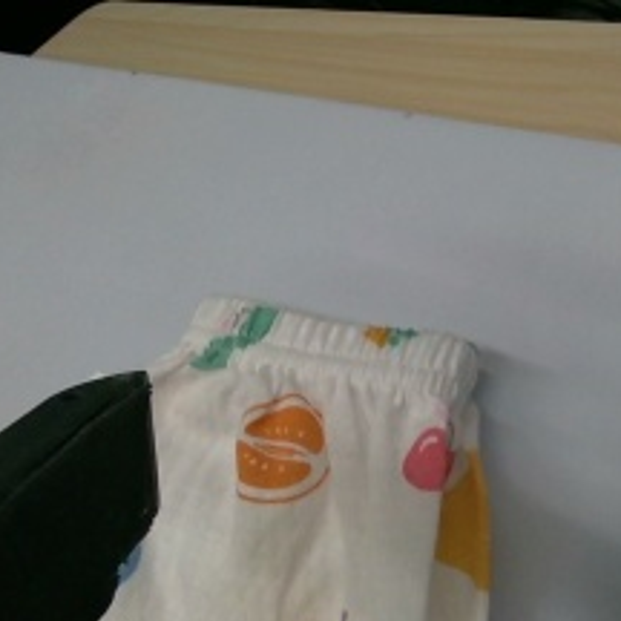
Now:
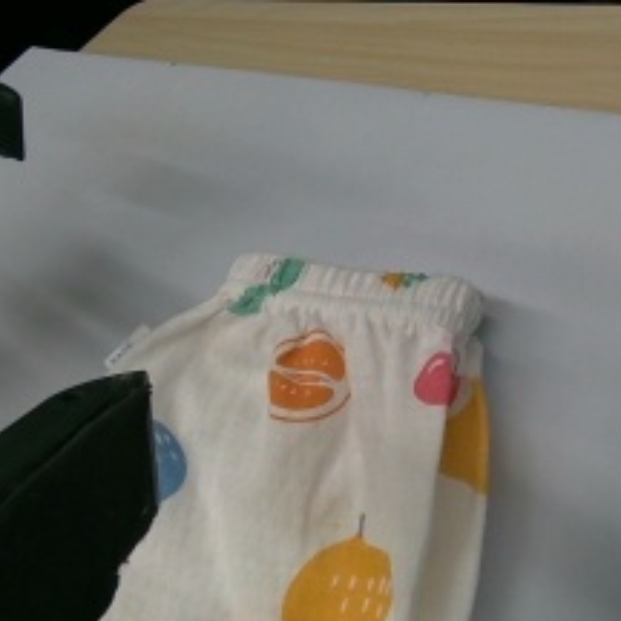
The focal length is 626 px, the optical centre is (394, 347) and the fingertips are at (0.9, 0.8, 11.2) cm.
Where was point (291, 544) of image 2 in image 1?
out of view
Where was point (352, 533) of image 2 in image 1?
out of view
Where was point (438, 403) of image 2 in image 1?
[432, 489]
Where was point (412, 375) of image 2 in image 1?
[401, 452]
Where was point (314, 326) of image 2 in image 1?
[289, 389]
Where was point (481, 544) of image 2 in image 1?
out of view
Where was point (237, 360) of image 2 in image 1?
[200, 423]
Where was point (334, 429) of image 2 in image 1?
[312, 512]
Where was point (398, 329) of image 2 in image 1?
[384, 396]
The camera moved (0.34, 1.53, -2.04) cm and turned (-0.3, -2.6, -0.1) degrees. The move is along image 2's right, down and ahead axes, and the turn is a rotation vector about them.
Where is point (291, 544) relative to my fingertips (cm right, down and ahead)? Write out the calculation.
Match in image 1: out of view, so can't triangulate
Depth ≈ 16.3 cm
Right of the camera = (x - centre x) × depth / focal length = (291 - 394) × 16.3 / 626 = -2.7 cm
Down from the camera = (y - centre y) × depth / focal length = (544 - 347) × 16.3 / 626 = 5.1 cm
From the fingertips = (right, down, depth) - fingertips = (-2.7, 5.1, 16.3) - (0.9, 0.8, 11.2) = (-3.6, 4.3, 5.1) cm
Between the fingers? no
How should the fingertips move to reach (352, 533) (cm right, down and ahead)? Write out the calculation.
Match in image 1: out of view, so can't triangulate
Depth ≈ 15.7 cm
Right of the camera = (x - centre x) × depth / focal length = (352 - 394) × 15.7 / 626 = -1.1 cm
Down from the camera = (y - centre y) × depth / focal length = (533 - 347) × 15.7 / 626 = 4.7 cm
From the fingertips = (right, down, depth) - fingertips = (-1.1, 4.7, 15.7) - (0.9, 0.8, 11.2) = (-2.0, 3.9, 4.5) cm
Between the fingers? no
